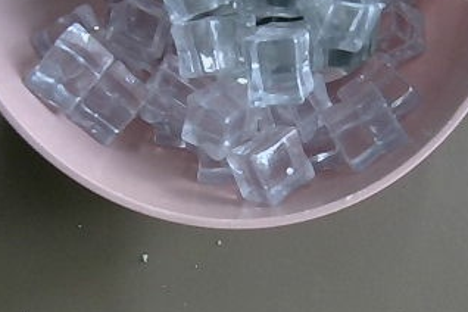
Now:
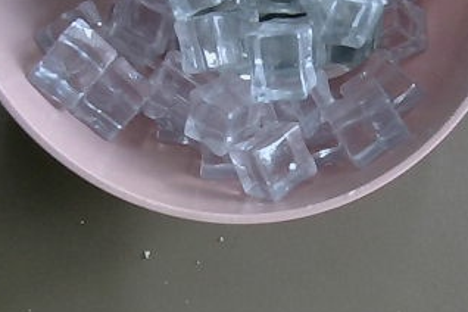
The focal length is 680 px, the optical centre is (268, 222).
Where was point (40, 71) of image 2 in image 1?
[36, 75]
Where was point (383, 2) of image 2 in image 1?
[380, 6]
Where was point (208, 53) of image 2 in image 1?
[205, 58]
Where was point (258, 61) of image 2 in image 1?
[255, 65]
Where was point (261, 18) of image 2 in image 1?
[258, 22]
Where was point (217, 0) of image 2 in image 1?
[213, 5]
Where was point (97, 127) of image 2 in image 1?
[94, 131]
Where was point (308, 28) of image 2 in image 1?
[305, 32]
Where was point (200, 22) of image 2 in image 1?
[197, 27]
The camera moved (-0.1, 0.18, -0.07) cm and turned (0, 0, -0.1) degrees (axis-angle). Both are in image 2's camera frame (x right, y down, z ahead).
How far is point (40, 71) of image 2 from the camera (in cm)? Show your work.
In image 1: (36, 75)
Lens distortion: small
Corrected for the turn = (36, 75) rotated by (0, 0, 0.1) degrees = (36, 75)
Shift in x = 36 - 40 = -4 px, too small to triangulate
Depth: about 26.0 cm
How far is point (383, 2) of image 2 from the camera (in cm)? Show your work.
In image 1: (380, 6)
Lens distortion: small
Corrected for the turn = (380, 6) rotated by (0, 0, 0.1) degrees = (380, 6)
Shift in y = 6 - 2 = 4 px, too small to triangulate
Depth: about 23.5 cm
